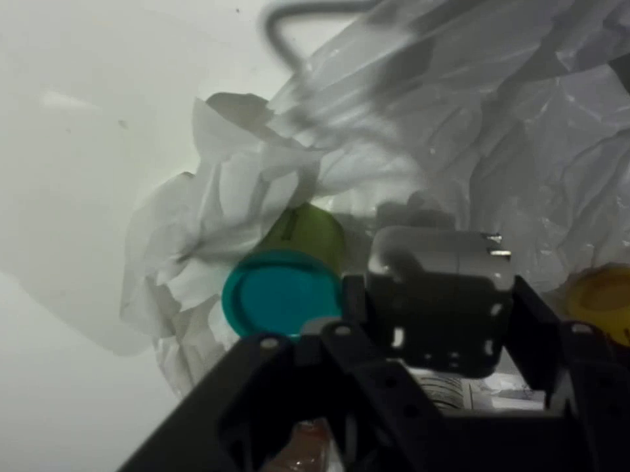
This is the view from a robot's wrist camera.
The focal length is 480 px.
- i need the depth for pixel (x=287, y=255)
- Somewhere near 0.185 metres.
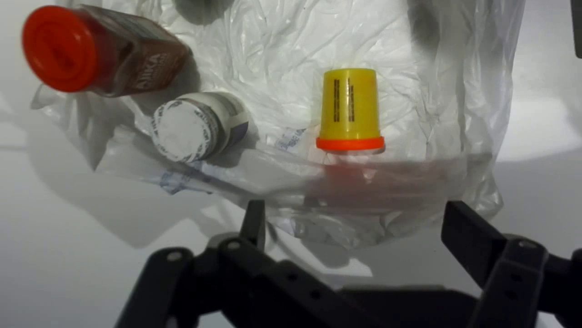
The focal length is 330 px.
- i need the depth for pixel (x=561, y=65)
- Somewhere near 0.242 metres.
